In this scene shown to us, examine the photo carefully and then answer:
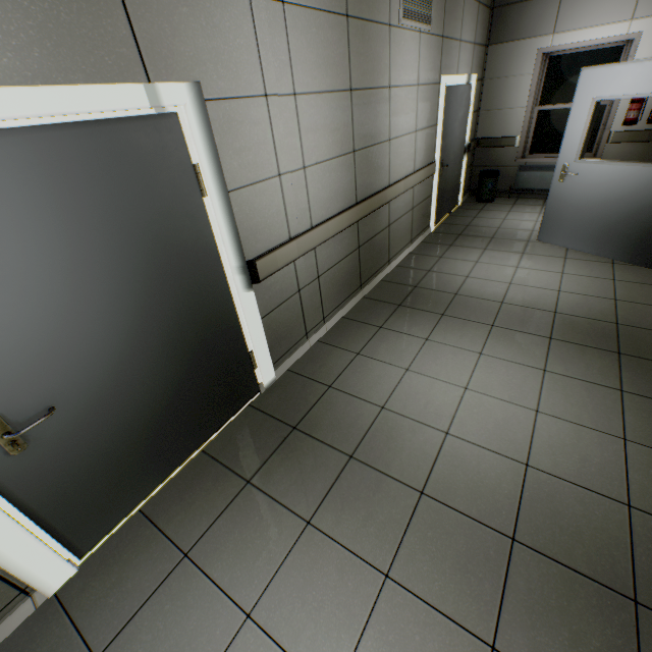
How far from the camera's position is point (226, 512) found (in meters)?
2.02

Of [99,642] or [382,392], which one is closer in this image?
[99,642]

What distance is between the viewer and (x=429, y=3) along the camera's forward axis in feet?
12.1

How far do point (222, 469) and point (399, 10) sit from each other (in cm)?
448

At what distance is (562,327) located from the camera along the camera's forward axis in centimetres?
317

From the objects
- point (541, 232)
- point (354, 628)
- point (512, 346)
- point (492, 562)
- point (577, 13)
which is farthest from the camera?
point (577, 13)

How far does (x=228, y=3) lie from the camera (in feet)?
5.93

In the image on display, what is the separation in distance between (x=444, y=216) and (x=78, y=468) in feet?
20.9

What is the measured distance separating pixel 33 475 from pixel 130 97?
1838 millimetres

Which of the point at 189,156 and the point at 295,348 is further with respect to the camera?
the point at 295,348

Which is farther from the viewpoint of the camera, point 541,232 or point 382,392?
point 541,232

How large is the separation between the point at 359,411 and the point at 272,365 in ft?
2.80

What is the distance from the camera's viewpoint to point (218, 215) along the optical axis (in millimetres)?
2049

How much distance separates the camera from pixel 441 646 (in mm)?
1438

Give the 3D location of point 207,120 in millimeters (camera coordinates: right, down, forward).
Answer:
(-670, -1159, 1840)

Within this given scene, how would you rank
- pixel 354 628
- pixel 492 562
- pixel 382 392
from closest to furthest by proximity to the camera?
pixel 354 628, pixel 492 562, pixel 382 392

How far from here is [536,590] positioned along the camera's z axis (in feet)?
5.12

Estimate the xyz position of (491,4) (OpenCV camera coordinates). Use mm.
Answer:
(2817, -5469, 5547)

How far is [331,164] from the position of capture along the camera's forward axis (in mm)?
2928

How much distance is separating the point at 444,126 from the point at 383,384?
4436 millimetres

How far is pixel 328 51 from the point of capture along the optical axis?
8.37 feet

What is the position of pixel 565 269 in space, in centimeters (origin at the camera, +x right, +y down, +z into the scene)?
(303, -71, 411)

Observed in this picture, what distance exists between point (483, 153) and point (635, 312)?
4951 millimetres
